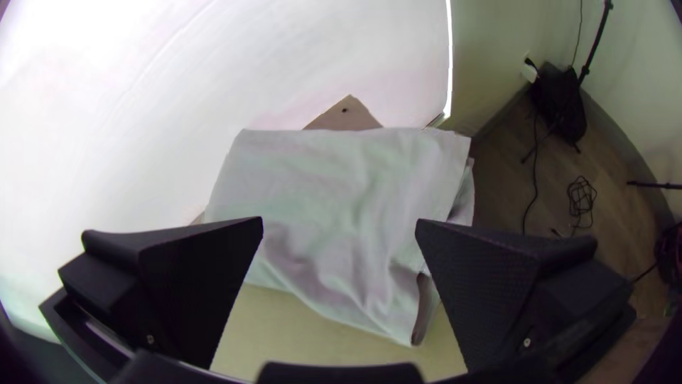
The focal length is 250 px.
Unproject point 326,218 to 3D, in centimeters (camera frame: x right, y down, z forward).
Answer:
(-1.5, 6.3, 26.7)

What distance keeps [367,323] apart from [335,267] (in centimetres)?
7.0

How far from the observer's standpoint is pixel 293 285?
0.810ft

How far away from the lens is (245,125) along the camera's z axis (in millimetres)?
307

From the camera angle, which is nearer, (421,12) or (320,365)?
(320,365)

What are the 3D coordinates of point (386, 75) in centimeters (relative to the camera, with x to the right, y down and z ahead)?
(7.8, -14.6, 38.6)

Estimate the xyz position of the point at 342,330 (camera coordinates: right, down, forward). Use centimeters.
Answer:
(0.3, 17.2, 20.7)

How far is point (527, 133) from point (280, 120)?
4.171ft

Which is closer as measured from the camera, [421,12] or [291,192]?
[291,192]

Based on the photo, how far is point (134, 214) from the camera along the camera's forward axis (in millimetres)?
278

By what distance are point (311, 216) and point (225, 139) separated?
0.510ft

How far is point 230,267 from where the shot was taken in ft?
0.246

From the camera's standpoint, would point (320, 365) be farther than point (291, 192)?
No

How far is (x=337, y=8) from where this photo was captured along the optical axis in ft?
0.878

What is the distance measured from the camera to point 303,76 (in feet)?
1.016

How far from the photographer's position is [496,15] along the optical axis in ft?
1.456

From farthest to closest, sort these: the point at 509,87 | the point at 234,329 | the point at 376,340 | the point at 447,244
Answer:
the point at 509,87
the point at 234,329
the point at 376,340
the point at 447,244

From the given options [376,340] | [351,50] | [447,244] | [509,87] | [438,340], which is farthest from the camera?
[509,87]

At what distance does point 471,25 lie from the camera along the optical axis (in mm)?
424

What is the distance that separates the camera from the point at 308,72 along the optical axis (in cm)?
31.0

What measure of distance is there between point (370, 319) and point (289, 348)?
0.341ft

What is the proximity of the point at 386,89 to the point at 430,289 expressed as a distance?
326 mm

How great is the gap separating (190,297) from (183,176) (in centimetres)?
30.4
